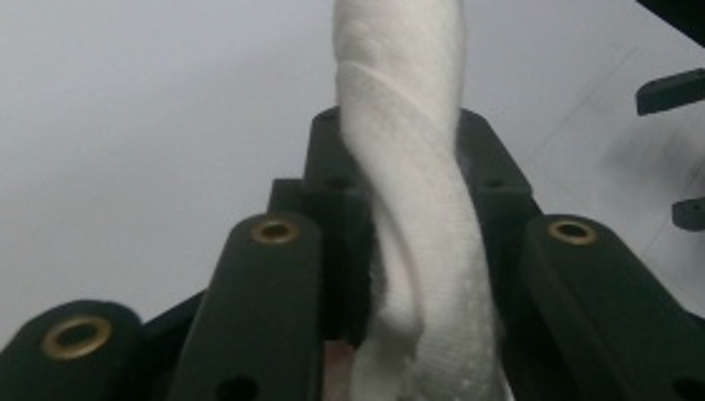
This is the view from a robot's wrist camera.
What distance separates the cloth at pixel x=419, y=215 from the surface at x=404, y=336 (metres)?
0.018 m

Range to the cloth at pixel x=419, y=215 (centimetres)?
8.4 cm

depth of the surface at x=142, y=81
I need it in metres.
0.317 m

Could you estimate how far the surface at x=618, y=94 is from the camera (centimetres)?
41.5 cm

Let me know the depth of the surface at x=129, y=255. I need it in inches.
10.3 in

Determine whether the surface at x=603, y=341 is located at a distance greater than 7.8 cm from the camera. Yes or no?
no

